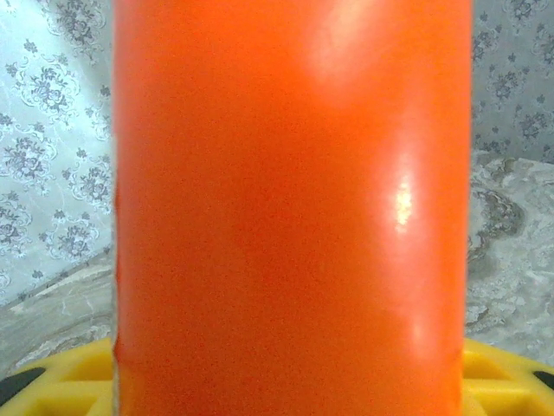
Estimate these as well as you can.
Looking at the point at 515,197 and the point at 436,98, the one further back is the point at 515,197.
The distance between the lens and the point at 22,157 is 15.9 in.
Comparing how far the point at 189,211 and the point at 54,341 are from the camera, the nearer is the point at 189,211.
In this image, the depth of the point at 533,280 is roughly 14.2 in.
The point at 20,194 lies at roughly 16.3 in from the camera.
